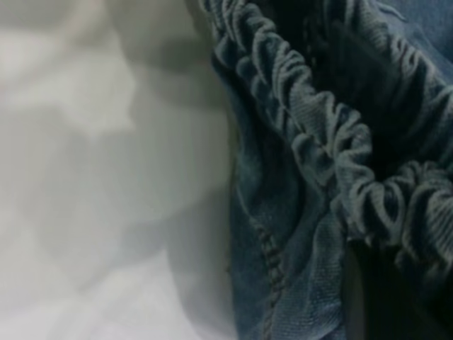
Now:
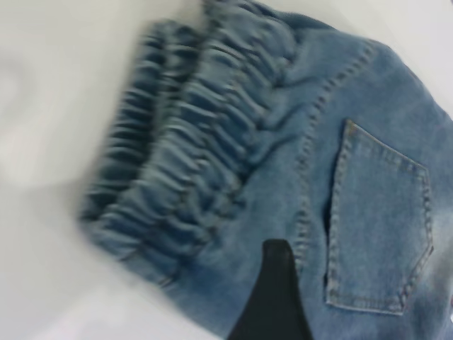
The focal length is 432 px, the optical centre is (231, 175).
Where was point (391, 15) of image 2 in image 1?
out of view
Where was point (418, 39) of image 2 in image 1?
out of view
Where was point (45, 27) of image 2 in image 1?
out of view
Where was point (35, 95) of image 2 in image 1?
out of view
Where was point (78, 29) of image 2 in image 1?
out of view
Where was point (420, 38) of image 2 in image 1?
out of view
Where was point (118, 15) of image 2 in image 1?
out of view
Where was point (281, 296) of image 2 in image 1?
on the gripper
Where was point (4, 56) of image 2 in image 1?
out of view
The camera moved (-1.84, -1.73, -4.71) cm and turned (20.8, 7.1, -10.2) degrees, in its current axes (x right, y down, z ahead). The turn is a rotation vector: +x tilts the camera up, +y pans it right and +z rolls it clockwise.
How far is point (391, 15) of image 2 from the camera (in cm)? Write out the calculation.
Match in image 1: out of view, so can't triangulate
Estimated depth ≈ 34.7 cm
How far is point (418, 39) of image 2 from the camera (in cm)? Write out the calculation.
Match in image 1: out of view, so can't triangulate
Estimated depth ≈ 38.2 cm
